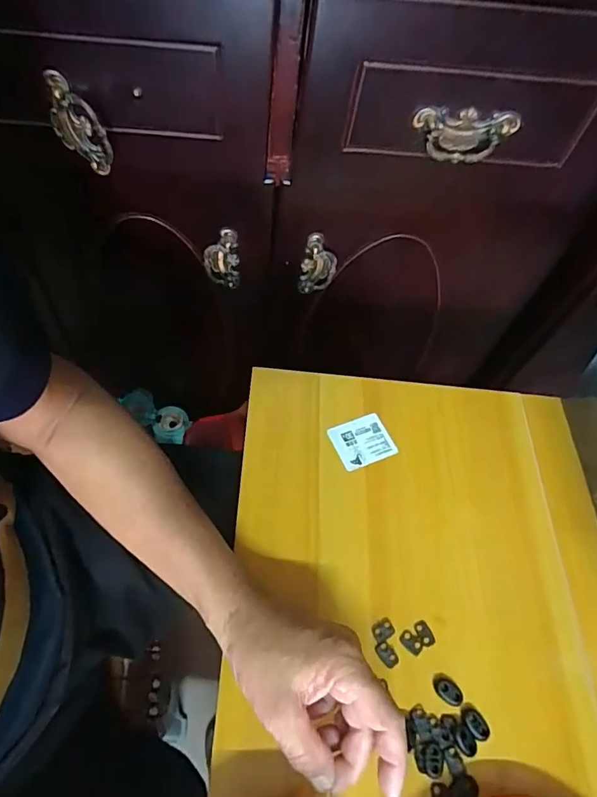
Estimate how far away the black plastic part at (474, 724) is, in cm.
36.2
